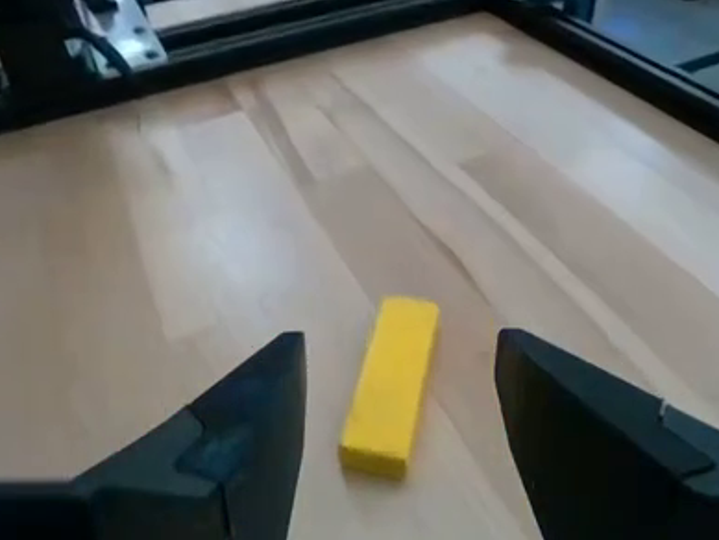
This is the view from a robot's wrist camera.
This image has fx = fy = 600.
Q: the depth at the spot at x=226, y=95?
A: ~45.9 centimeters
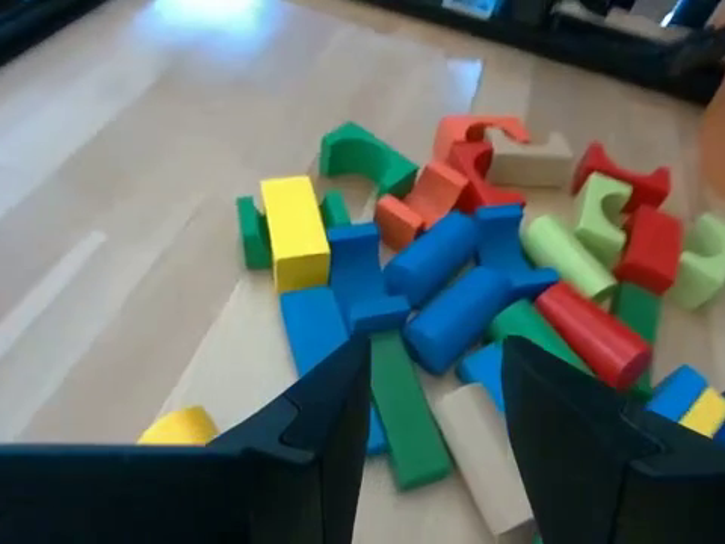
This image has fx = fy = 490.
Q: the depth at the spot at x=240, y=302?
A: ~27.0 centimeters
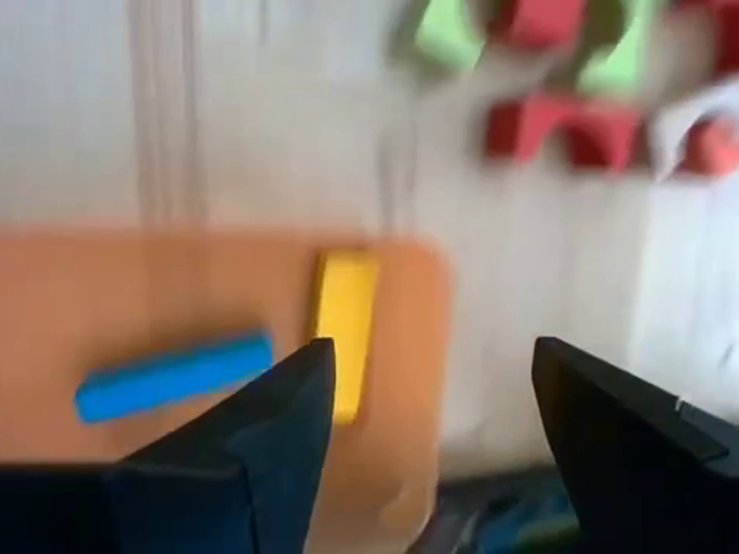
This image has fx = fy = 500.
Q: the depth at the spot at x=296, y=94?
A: ~21.6 centimeters
